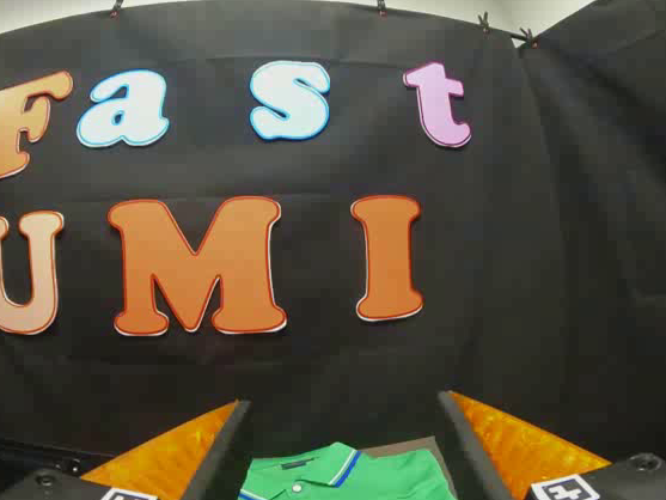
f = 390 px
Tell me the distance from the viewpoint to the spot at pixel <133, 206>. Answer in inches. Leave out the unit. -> 31.9
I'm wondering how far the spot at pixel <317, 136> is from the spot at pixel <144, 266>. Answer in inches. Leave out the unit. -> 21.6
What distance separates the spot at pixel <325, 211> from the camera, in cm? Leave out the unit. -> 89.8
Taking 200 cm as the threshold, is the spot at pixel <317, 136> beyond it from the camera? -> No
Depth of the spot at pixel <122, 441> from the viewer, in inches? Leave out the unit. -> 28.4
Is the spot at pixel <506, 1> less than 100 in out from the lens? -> Yes
